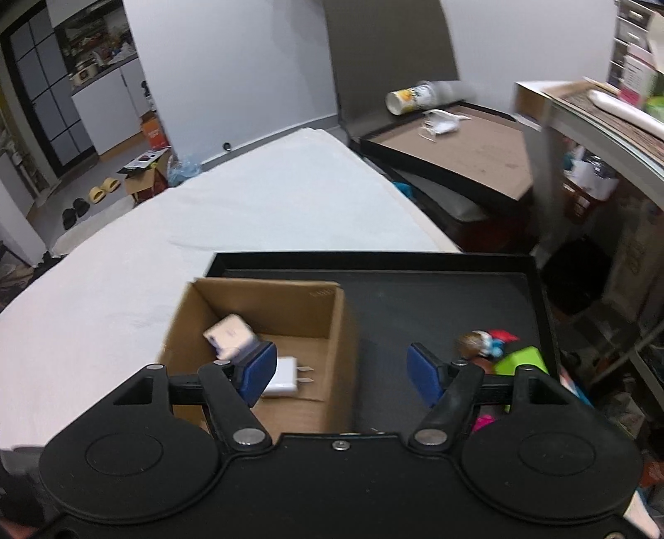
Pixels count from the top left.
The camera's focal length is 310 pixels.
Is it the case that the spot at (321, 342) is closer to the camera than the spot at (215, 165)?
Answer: Yes
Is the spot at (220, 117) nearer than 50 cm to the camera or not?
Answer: No
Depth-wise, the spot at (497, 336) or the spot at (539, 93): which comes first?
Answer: The spot at (539, 93)
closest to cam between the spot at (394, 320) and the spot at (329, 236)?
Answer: The spot at (394, 320)
